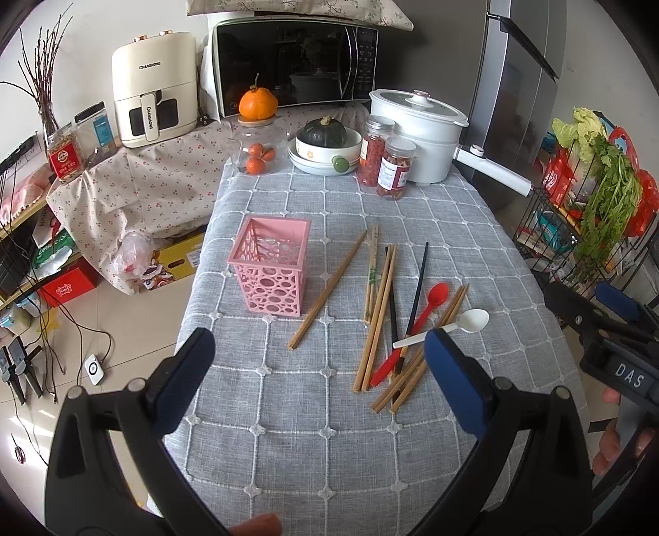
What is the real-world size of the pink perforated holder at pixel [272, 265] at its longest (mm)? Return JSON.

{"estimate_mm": 121}

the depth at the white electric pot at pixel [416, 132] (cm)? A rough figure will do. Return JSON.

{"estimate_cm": 43}

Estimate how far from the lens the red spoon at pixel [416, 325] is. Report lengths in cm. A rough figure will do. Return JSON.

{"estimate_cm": 30}

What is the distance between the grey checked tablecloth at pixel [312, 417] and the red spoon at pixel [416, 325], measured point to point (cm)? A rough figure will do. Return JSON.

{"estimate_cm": 17}

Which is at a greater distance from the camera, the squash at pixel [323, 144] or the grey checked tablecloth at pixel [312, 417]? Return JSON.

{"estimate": "squash"}

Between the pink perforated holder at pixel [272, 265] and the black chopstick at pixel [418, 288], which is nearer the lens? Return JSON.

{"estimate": "pink perforated holder"}

